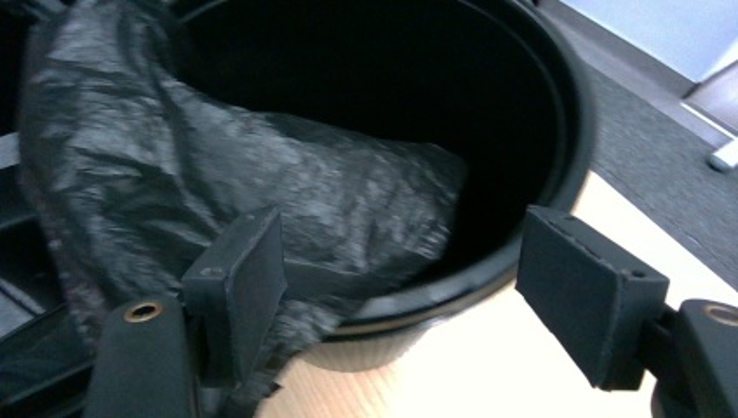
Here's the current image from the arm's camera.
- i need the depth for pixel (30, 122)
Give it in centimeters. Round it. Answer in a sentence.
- Pixel (30, 122) appears at a camera distance of 17cm.
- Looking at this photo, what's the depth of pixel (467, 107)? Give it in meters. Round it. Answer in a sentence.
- Pixel (467, 107) is at a depth of 0.26m.
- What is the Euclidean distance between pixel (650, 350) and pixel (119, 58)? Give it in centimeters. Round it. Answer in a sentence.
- The actual distance between pixel (650, 350) and pixel (119, 58) is close to 23cm.
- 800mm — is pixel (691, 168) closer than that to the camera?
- no
